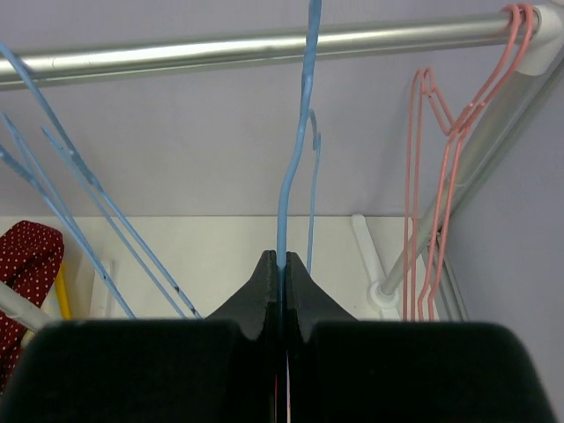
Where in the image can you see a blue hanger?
(289, 177)

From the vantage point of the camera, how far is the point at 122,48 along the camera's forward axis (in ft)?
0.590

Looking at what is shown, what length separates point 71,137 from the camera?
56.8cm

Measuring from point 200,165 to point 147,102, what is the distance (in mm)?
149

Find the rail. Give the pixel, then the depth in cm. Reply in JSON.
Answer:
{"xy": [265, 48], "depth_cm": 19.6}

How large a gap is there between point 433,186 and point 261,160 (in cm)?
35.8

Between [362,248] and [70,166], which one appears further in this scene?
[362,248]

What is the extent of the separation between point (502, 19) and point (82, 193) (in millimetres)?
728

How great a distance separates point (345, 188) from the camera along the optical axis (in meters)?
0.702

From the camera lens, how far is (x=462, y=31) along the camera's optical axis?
21.7 centimetres

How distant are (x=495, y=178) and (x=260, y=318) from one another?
2.219 ft

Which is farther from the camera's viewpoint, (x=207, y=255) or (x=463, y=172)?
(x=207, y=255)

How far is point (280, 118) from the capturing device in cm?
55.1

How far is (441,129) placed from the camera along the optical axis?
569 mm

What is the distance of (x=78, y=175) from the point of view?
0.645 metres

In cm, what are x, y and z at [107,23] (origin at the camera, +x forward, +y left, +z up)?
(41.8, 21.8, 23.5)

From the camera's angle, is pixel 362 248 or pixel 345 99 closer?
pixel 345 99

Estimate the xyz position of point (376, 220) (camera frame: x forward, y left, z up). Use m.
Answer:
(0.782, -0.207, -0.012)

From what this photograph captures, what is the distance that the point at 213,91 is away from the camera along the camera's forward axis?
0.505 metres
